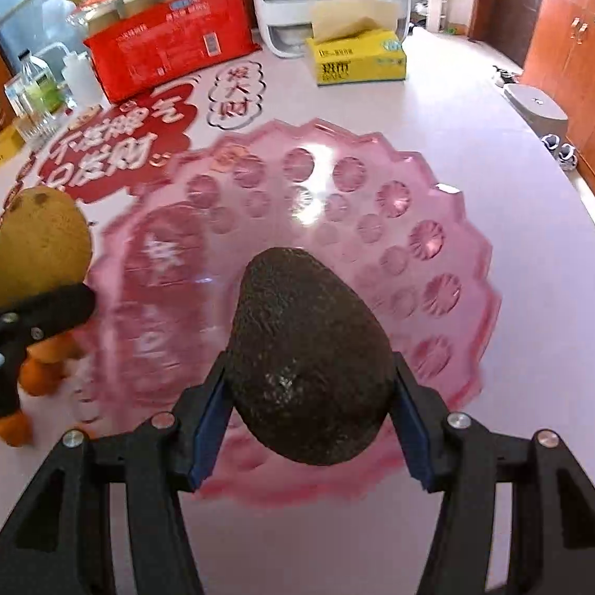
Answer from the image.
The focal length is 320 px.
Could a parallel gripper set to 1 in close around the dark avocado? Answer yes or no. no
Which one is closer to the lens, the pink plate or the dark avocado, in this image? That would be the dark avocado.
how far is it the dark avocado at column 310, row 371 to the yellow pear-like fruit at column 42, row 250
[inches] A rough figure will do. Best guess: 4 in.
